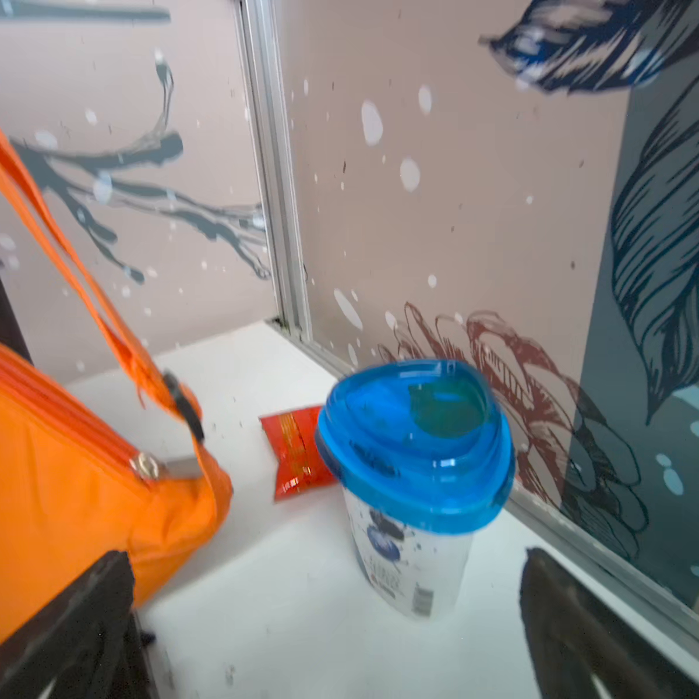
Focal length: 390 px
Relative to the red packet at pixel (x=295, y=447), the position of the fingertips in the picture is lower.
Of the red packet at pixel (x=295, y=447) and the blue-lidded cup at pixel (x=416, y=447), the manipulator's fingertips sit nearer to the blue-lidded cup.
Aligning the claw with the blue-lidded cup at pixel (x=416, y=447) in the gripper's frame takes 4.1 cm right and 3.2 cm down.
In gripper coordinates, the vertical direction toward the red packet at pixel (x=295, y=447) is down.
